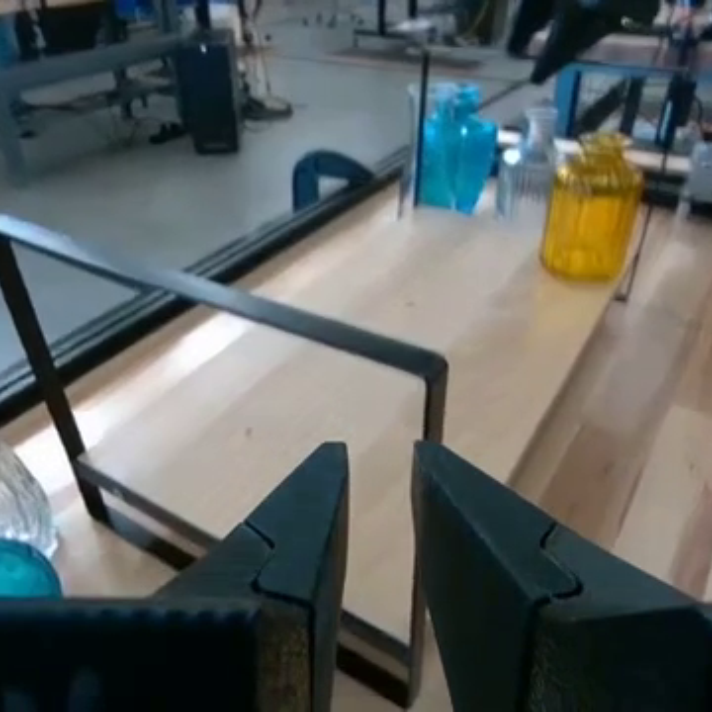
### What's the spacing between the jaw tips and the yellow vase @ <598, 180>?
Roughly 0.388 m.

